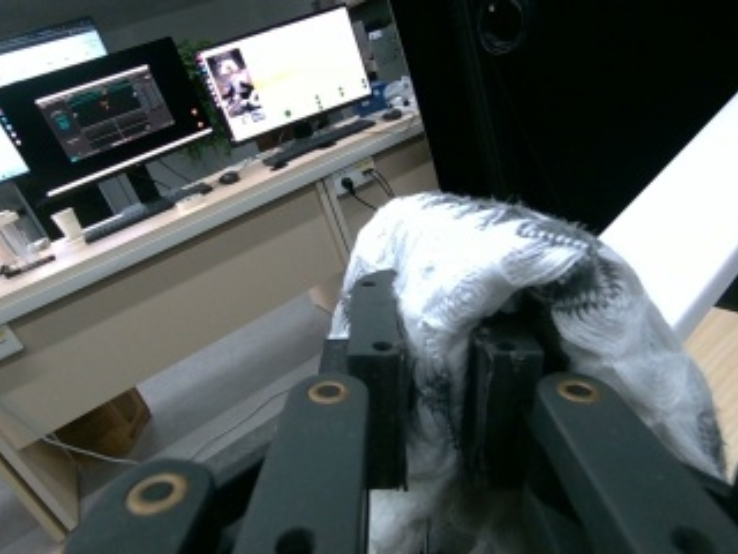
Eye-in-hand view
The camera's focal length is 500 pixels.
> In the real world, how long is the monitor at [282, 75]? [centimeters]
~58.8 cm
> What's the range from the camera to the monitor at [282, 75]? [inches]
~74.6 in
